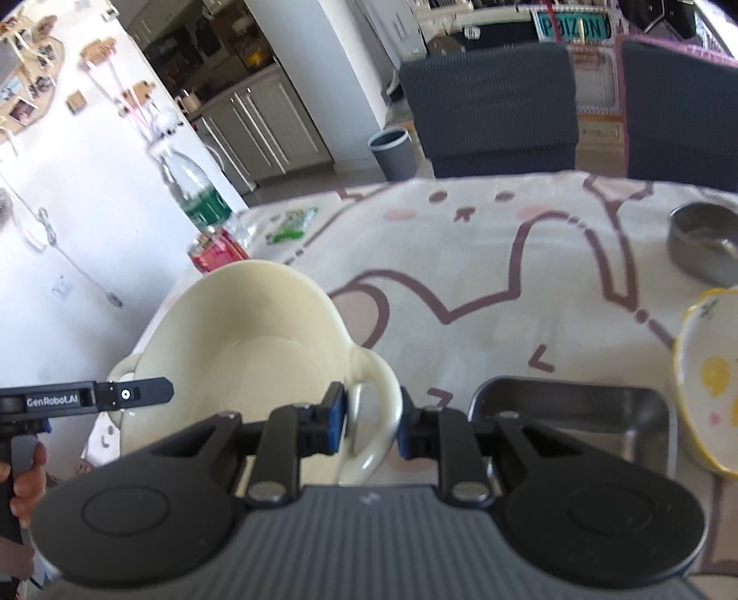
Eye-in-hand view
Roughly how far is the square steel tray located at column 572, row 416 from the point at column 491, row 31 in the actual scene? In cm, please. No need to be exact. Looks like 183 cm.
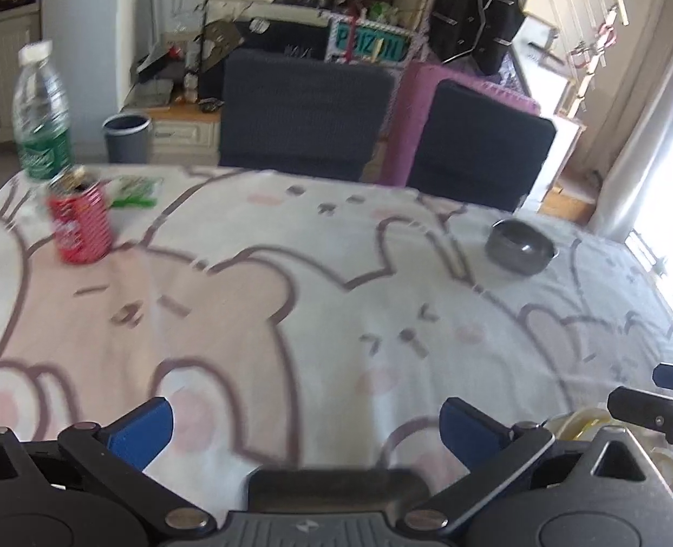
Roughly how far is the point at column 106, row 402 from the red can located at column 80, row 222 in the actual scene? In cm, please. No need to be exact. Looks like 19 cm.
